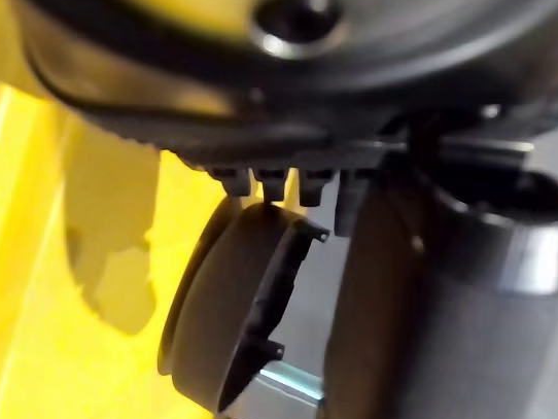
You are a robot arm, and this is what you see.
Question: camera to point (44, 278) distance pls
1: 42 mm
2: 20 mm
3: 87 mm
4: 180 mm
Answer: 3

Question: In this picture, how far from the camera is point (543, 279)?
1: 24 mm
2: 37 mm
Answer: 2

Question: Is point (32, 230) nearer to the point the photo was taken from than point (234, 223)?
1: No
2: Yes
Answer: 2

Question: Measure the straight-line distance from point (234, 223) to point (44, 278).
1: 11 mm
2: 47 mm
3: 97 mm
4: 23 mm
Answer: 3

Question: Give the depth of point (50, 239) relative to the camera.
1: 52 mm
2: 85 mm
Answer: 2

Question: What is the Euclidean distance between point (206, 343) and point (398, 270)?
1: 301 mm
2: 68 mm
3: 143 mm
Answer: 3

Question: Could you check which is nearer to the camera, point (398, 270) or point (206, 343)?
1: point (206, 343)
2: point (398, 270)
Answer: 2

